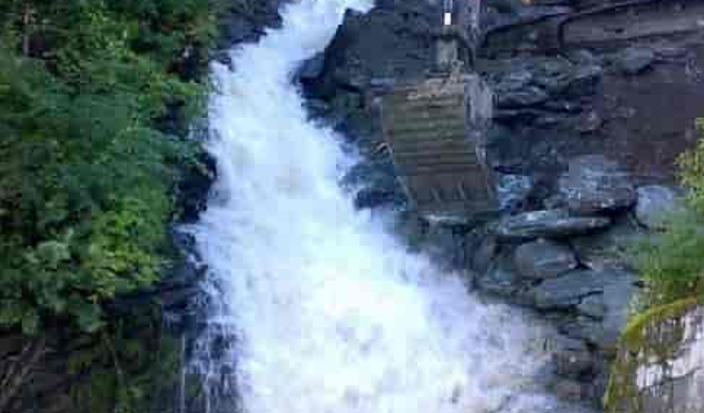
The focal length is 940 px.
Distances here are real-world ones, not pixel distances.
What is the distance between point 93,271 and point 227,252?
1902mm

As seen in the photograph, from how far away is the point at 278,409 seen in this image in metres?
8.34

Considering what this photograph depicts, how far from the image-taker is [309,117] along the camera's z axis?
41.1ft

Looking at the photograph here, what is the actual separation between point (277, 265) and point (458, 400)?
8.51 ft

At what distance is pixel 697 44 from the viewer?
38.9 feet

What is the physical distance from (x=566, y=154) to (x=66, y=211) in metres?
5.42

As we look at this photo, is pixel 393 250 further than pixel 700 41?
No

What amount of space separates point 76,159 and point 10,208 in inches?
25.1

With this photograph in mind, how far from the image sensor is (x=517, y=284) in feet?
29.7

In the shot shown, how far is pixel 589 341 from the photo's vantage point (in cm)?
808

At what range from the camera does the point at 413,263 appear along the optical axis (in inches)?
388

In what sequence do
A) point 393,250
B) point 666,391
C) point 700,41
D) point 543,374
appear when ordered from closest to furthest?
1. point 666,391
2. point 543,374
3. point 393,250
4. point 700,41

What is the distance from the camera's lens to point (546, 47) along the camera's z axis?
12831 mm

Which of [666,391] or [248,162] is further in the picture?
[248,162]

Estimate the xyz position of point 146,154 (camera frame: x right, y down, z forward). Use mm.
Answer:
(-1768, -469, 8788)

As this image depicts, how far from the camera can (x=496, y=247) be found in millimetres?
9465

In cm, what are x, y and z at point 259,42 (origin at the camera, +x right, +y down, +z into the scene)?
(-133, -246, 1450)

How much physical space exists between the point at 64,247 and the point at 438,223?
3.69 metres

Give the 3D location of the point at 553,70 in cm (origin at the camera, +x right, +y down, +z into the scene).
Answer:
(260, -176, 1188)

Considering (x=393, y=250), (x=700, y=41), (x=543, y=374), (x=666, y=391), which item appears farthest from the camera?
(x=700, y=41)

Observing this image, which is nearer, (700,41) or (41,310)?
(41,310)

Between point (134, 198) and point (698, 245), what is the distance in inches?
197

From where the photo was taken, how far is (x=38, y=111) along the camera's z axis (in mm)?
8352
